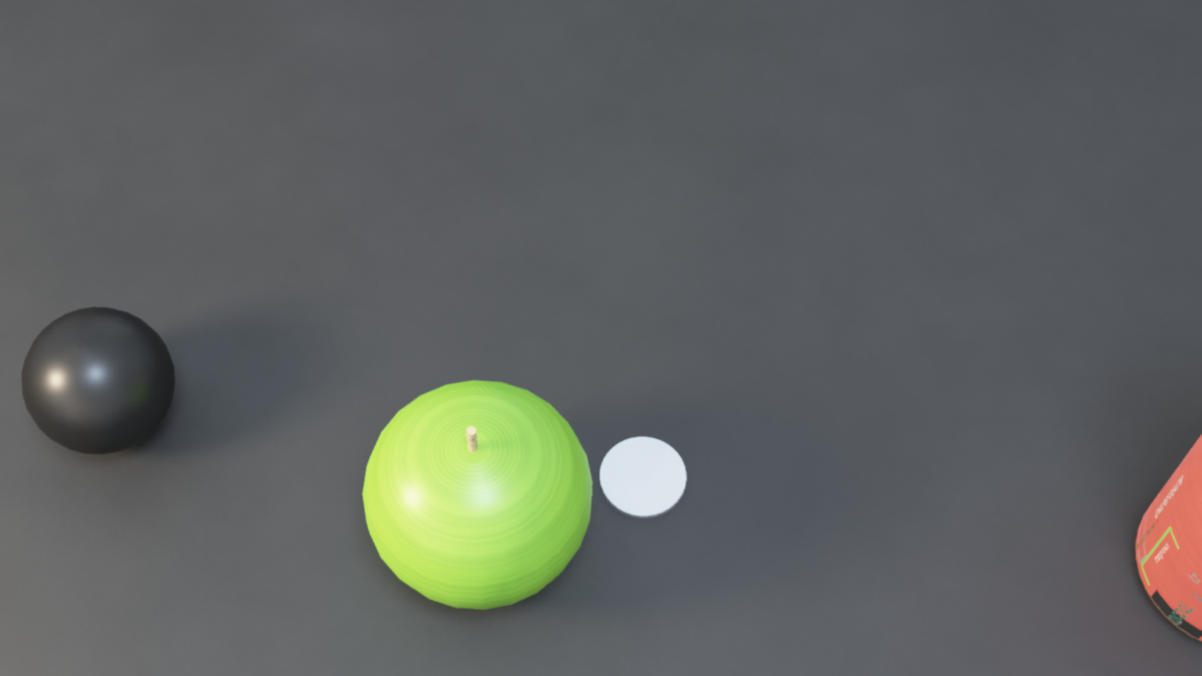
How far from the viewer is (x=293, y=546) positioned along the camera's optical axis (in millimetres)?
493

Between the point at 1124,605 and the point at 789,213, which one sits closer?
the point at 1124,605

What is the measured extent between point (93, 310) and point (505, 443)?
132 mm

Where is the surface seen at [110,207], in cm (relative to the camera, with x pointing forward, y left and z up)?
(55.0, 15.8, 4.2)

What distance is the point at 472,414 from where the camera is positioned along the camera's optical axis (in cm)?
45.2

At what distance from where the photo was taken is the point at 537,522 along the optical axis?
1.462 ft

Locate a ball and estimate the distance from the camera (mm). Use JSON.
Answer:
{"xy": [98, 380], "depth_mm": 474}

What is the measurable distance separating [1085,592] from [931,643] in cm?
4.8

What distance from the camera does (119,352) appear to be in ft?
1.569

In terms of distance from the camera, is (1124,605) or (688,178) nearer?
(1124,605)

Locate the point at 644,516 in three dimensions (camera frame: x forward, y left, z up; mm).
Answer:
(498, -13, -52)

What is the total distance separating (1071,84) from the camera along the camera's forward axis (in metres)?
0.581

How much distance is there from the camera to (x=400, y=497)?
17.57 inches

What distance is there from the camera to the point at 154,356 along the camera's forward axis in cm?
48.7

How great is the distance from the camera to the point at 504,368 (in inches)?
20.60

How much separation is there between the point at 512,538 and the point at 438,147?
0.170m

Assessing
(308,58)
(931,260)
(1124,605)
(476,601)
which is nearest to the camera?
(476,601)

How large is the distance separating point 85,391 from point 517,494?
0.128 metres
